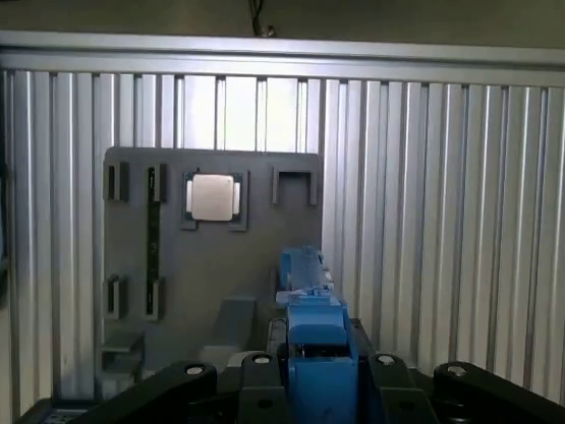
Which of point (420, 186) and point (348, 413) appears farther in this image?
point (420, 186)

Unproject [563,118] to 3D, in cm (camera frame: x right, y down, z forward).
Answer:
(28.1, -9.4, 39.4)

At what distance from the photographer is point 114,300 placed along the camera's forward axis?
365mm

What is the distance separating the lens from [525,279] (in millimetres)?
398

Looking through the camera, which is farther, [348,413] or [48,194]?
[48,194]

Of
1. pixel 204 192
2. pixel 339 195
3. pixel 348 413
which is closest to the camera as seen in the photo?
pixel 348 413

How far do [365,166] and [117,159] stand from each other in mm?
234

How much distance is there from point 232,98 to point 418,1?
1049 millimetres

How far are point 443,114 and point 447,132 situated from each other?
0.061ft

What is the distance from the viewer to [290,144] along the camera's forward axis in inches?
15.16

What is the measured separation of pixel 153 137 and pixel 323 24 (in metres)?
0.95

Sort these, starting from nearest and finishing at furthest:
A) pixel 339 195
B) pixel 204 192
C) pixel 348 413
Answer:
pixel 348 413 → pixel 204 192 → pixel 339 195

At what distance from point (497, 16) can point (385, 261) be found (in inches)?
45.35

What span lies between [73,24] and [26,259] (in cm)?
104.6

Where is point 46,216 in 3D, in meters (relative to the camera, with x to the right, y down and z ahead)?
(-0.226, 0.004, 0.381)

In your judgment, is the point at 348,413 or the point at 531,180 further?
the point at 531,180

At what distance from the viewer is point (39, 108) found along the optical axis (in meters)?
0.37

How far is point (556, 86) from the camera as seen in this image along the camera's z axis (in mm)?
391

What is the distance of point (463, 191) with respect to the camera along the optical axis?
39.4 cm

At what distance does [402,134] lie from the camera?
0.39m

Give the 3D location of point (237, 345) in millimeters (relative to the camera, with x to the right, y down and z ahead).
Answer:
(-29, 87, 261)

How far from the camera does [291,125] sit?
0.38 m

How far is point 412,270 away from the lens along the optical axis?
0.40 m
